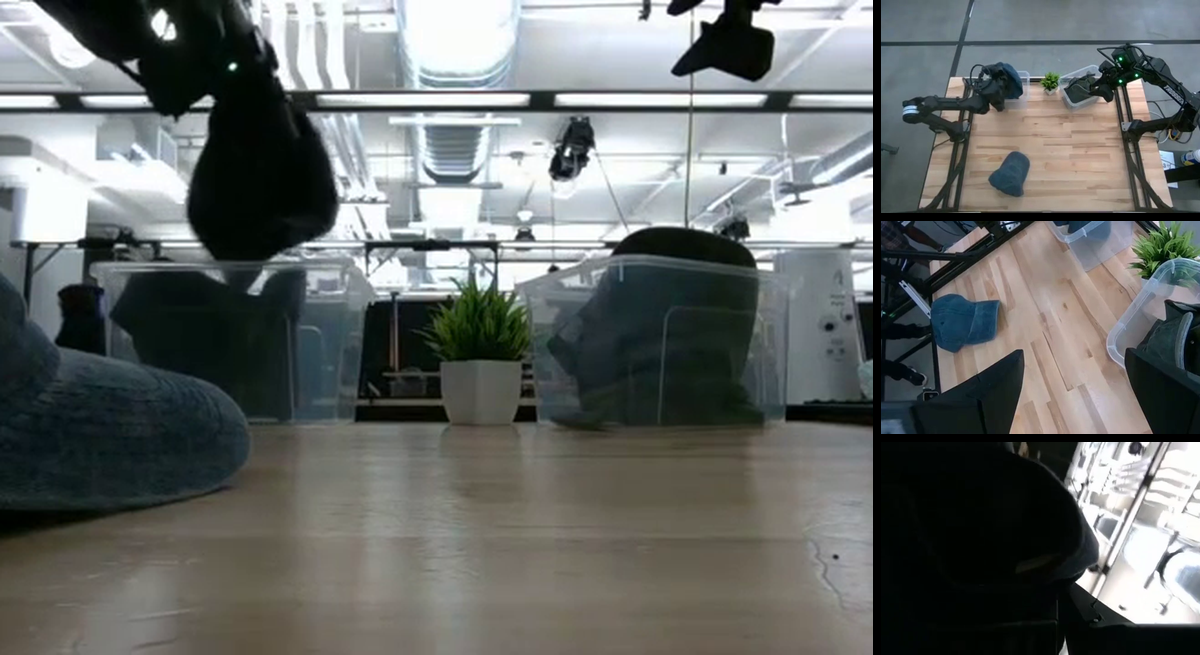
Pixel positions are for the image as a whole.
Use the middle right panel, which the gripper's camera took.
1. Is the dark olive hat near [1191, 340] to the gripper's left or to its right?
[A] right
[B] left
A
